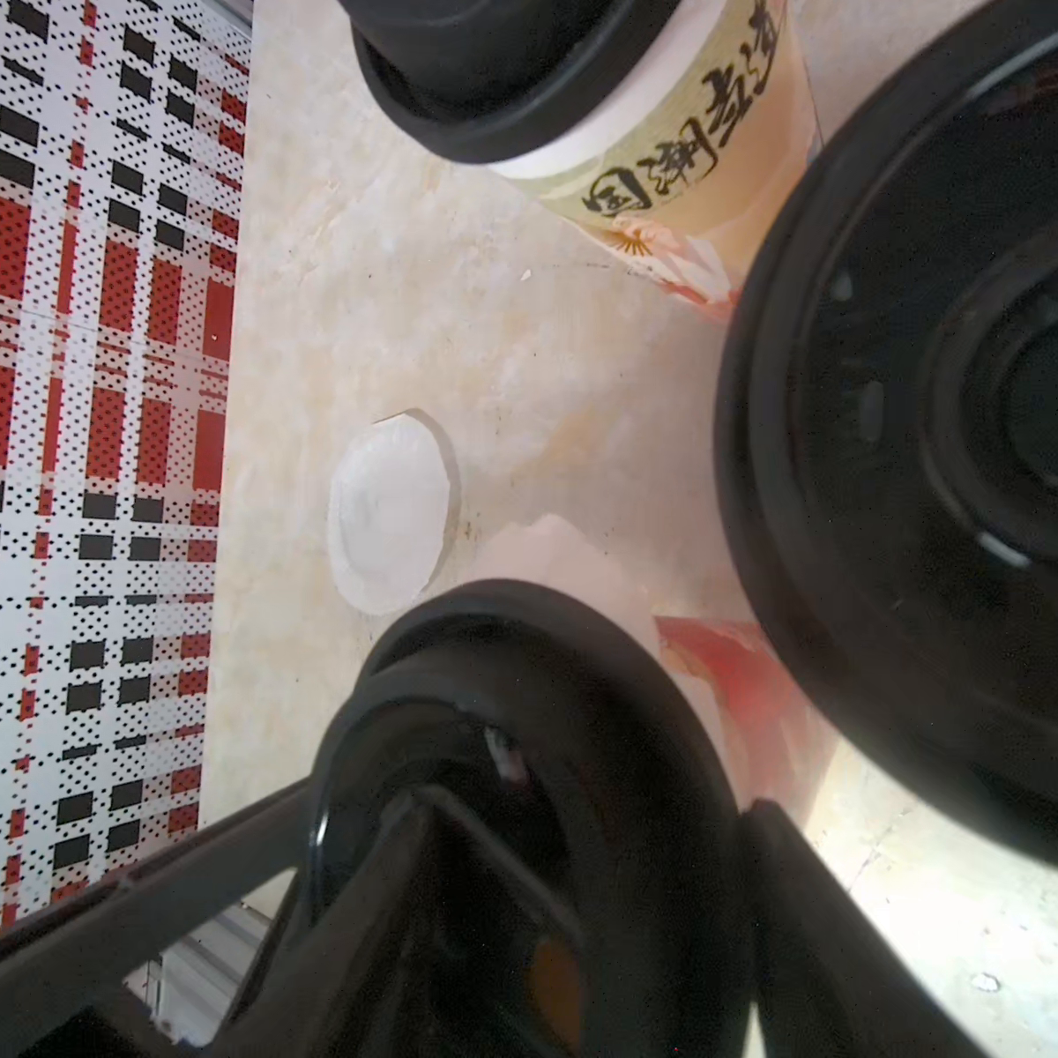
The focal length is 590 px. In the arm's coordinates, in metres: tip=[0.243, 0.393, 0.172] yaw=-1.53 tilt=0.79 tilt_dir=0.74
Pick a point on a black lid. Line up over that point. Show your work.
Black lid: pixel (488, 75)
Going straight down, the gripper lands at: (589, 857)
Offset right in the image ≈ -0.016 m
Offset up in the image ≈ 0.127 m
Image right, in the arm's axes = (cos(yaw), sin(yaw)) = (cos(-1.53), sin(-1.53)) = (0.041, -0.999)
Image up, in the arm's axes = (-sin(yaw), cos(yaw)) = (0.999, 0.041)
Move = offset right × image right + offset up × image up = -0.016 × (0.041, -0.999) + 0.127 × (0.999, 0.041) = (0.126, 0.021) m
Goal = tip + move = (0.243, 0.393) + (0.126, 0.021) = (0.369, 0.414) m
Length of the move = √(0.126² + 0.021²) = 0.128 m
Lined up before the move (within 0.02 m)? 0.128 ≥ 0.02, so no
